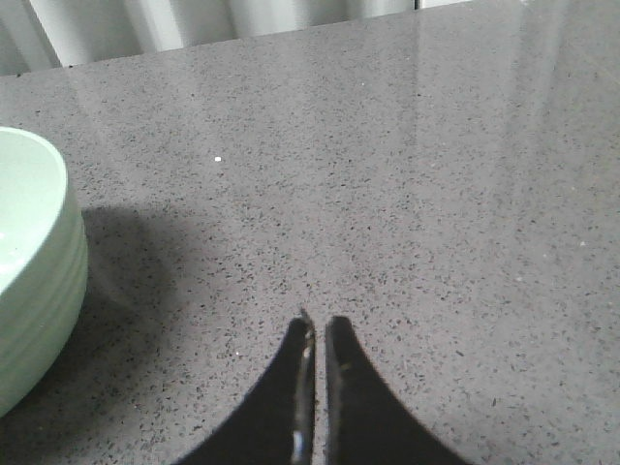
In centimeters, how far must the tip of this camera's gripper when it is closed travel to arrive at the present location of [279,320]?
16.0

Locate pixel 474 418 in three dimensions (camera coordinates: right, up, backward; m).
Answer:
(0.074, -0.090, -0.221)

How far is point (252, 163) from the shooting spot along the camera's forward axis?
0.392 m

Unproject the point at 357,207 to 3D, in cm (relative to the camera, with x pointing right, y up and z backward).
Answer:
(3.1, 1.0, -33.6)

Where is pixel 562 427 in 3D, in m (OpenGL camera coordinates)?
(0.110, -0.091, -0.213)

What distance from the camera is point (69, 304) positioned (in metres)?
0.229

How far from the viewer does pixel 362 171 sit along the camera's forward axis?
1.198 ft

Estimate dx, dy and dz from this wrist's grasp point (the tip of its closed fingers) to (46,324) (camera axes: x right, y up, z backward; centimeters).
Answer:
(-11.9, -1.3, -9.5)

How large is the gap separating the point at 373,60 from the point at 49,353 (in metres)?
0.404

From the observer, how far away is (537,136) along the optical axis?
1.214 feet

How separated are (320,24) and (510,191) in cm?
37.5

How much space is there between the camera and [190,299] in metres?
0.293

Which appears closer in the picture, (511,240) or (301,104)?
(511,240)

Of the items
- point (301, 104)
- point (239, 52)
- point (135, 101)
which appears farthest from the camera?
point (239, 52)

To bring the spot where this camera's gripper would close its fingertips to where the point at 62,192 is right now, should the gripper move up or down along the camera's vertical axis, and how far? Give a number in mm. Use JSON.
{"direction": "up", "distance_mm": 46}

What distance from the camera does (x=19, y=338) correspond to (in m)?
0.198

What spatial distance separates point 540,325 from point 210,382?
0.175 metres

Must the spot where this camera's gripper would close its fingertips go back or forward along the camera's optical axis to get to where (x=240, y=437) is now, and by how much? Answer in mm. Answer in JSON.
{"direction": "back", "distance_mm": 49}

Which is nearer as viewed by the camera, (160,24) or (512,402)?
(512,402)

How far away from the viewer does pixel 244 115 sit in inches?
17.69

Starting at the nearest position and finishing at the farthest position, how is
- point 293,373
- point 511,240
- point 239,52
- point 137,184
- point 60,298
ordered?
point 293,373 < point 60,298 < point 511,240 < point 137,184 < point 239,52

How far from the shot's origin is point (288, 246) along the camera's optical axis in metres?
0.317

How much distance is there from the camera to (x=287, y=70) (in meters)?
0.507

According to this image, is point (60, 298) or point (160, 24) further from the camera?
point (160, 24)

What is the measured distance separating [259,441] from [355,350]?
0.031 metres

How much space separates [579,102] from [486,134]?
3.48 inches

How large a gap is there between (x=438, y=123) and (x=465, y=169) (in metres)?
0.064
